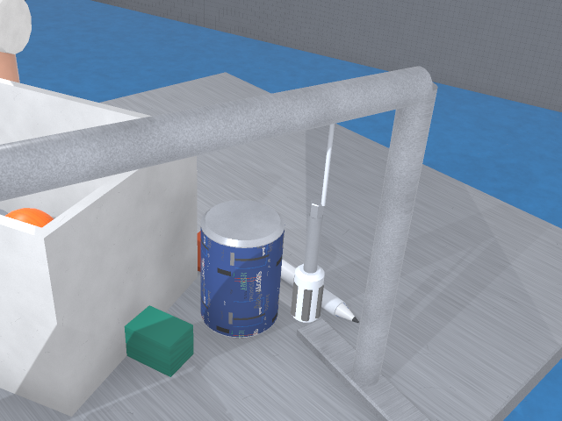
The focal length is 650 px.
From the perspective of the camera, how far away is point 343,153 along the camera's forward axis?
3.094ft

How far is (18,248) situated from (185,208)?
189 mm

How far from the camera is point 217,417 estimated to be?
20.56 inches

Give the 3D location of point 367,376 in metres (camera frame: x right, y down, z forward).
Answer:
(0.072, 0.139, 0.537)

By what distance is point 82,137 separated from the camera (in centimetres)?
29.4

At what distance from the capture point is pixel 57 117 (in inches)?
24.94

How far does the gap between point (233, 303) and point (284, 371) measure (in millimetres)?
74

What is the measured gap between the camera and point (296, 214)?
79.1cm

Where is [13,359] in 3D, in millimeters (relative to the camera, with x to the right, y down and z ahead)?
(-206, 115, 509)

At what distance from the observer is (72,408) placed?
0.514m

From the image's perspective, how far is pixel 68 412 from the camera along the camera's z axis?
515 mm

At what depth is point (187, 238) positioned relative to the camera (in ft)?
2.061

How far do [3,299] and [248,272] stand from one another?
0.190 meters

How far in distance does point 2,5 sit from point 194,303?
41.8cm

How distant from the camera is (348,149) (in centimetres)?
95.4

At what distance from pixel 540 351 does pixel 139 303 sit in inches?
14.88

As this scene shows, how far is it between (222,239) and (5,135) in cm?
28.3

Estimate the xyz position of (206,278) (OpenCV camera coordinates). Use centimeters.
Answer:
(-6.6, 6.0, 57.8)
